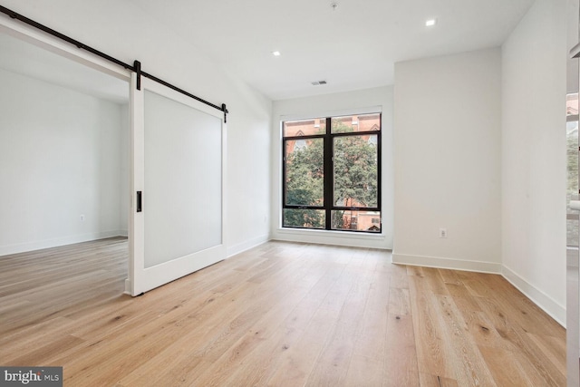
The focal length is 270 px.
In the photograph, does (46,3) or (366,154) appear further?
(366,154)

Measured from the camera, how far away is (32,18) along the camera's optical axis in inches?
71.7

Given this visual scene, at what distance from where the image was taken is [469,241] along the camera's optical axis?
3.37 metres

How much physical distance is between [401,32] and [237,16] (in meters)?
1.76

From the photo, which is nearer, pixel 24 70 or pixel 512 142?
pixel 512 142

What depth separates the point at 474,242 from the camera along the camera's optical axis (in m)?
3.35

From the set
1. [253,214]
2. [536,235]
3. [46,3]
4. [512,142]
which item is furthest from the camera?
[253,214]

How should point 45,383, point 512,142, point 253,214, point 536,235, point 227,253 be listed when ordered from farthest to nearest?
1. point 253,214
2. point 227,253
3. point 512,142
4. point 536,235
5. point 45,383

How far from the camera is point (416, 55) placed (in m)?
3.47

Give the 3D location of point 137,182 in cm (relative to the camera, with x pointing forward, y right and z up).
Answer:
(252, -144, 10)

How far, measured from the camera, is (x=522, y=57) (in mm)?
2691

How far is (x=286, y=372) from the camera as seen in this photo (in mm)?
1458

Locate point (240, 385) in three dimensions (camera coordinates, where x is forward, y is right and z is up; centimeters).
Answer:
(135, -25, -97)

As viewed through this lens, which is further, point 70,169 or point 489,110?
point 70,169

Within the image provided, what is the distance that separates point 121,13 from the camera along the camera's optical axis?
2398mm

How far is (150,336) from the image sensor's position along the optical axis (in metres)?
1.80

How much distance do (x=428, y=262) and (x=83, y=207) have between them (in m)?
6.08

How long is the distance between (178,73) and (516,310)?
13.0ft

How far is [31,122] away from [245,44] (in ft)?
12.8

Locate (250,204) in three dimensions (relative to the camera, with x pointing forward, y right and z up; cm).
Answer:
(458, -67, -19)

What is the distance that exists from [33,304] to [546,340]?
393 cm

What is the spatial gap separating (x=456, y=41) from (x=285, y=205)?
3624 millimetres

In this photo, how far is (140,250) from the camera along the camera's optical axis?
254 centimetres
